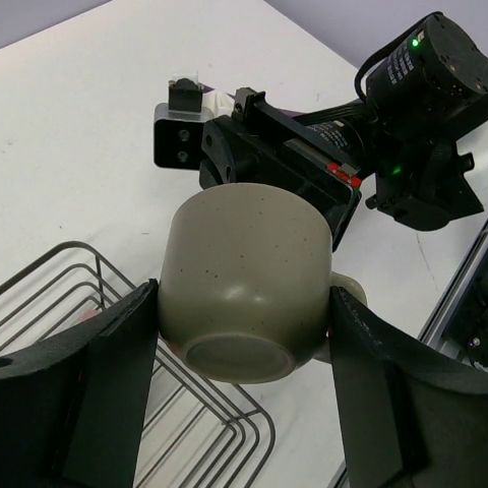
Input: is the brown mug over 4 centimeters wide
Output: yes
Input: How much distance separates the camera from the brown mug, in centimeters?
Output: 12.1 centimeters
